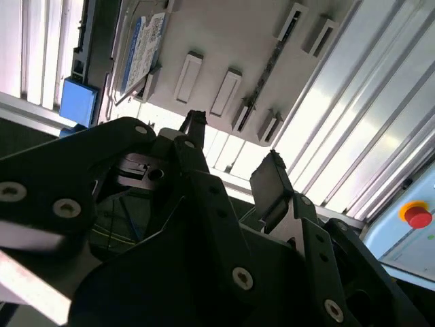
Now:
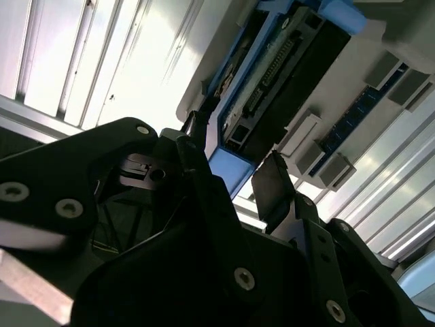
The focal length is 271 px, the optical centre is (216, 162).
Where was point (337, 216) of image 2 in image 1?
[289, 175]
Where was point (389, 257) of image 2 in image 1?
[355, 217]
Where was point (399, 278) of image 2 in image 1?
[364, 237]
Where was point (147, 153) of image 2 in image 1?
on the gripper
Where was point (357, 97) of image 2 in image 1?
[272, 52]
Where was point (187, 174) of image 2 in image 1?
on the gripper
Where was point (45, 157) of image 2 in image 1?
on the gripper
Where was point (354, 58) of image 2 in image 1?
[259, 15]
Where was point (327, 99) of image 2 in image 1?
[243, 57]
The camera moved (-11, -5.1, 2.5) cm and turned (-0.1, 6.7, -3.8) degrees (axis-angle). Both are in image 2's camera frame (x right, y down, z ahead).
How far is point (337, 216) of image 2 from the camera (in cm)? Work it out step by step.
In image 1: (289, 175)
Lens distortion: small
Without the rotation = (289, 175) rotated by (0.1, -6.7, 3.8) degrees = (255, 178)
Disparity in x = 255 − 337 = -82 px
Pixels from centre = 255 − 216 = 39 px
Depth = (focal length × move right − pixels from centre × move ahead) ÷ disparity = (271 × (-11) − 39 × 2.5) ÷ (-82) = (-2981 − 97.5) ÷ (-82) = -3078.5 ÷ (-82) = 37.5 cm
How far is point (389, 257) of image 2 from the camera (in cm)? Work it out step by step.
In image 1: (355, 217)
Lens distortion: small
Without the rotation = (355, 217) rotated by (0.1, -6.7, 3.8) degrees = (313, 221)
Disparity in x = 313 − 389 = -76 px
Pixels from centre = 313 − 216 = 97 px
Depth = (focal length × move right − pixels from centre × move ahead) ÷ disparity = (271 × (-11) − 97 × 2.5) ÷ (-76) = (-2981 − 242.5) ÷ (-76) = -3223.5 ÷ (-76) = 42.4 cm
